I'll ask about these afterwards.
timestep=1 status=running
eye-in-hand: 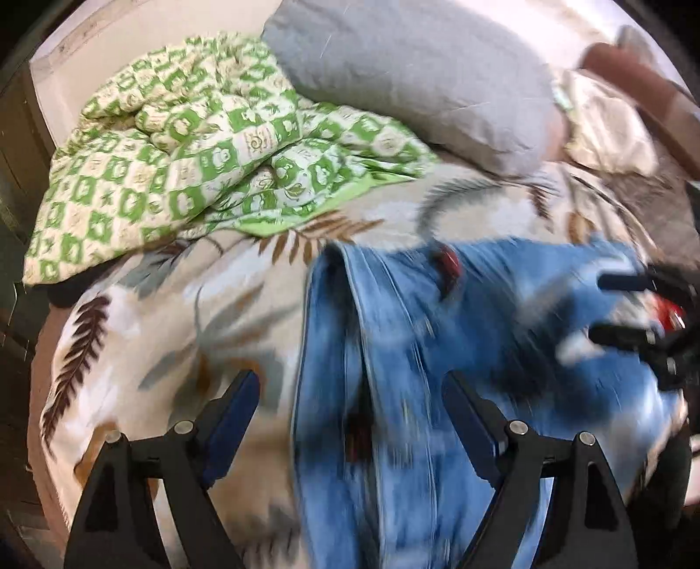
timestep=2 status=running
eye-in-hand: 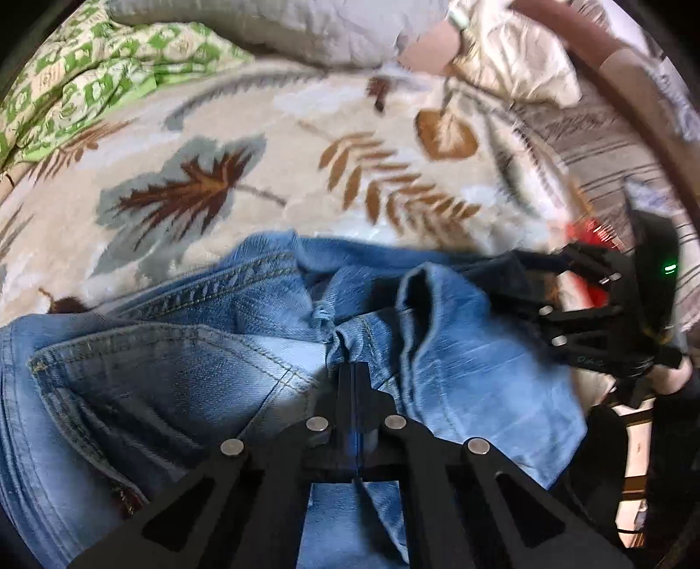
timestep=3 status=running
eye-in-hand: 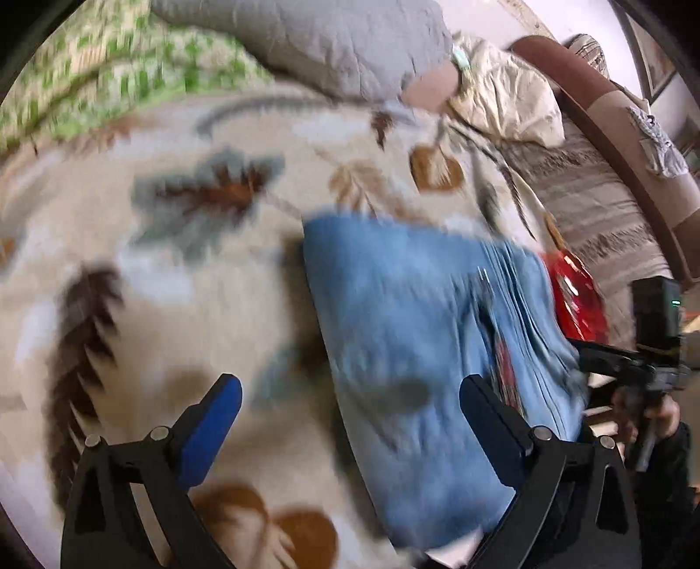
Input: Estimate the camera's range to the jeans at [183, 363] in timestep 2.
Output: 9.0 cm
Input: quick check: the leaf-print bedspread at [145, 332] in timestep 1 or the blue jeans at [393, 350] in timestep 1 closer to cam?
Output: The blue jeans
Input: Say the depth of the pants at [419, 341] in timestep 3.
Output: 13.6 cm
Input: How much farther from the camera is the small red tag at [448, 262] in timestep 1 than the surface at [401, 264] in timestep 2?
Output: 6.3 cm
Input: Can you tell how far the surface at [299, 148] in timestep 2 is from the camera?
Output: 20.1 cm
